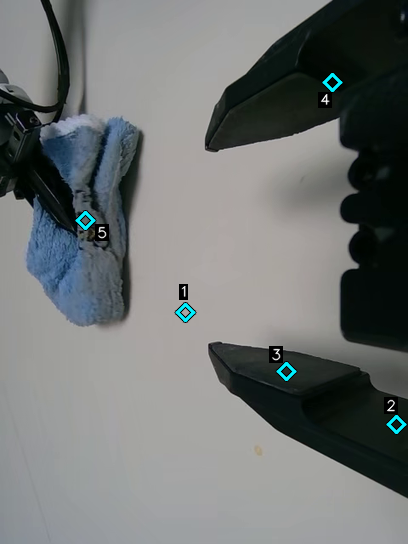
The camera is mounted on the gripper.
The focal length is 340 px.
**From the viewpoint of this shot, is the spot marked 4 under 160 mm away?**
yep

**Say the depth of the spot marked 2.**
70 mm

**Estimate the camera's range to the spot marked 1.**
242 mm

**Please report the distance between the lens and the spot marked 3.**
93 mm

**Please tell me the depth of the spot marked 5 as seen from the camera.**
255 mm

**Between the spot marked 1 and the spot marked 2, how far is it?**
180 mm

